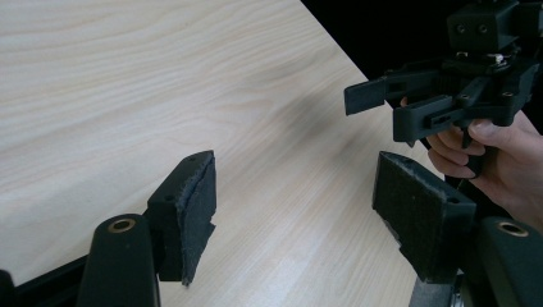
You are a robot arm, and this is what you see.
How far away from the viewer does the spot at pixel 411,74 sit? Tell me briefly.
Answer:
It's roughly 9.3 inches from the lens.
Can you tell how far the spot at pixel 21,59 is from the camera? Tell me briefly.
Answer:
It's 7.1 inches away.
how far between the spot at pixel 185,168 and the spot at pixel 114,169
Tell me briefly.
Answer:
Approximately 5.1 inches.
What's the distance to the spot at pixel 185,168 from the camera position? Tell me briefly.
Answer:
3.1 inches from the camera.
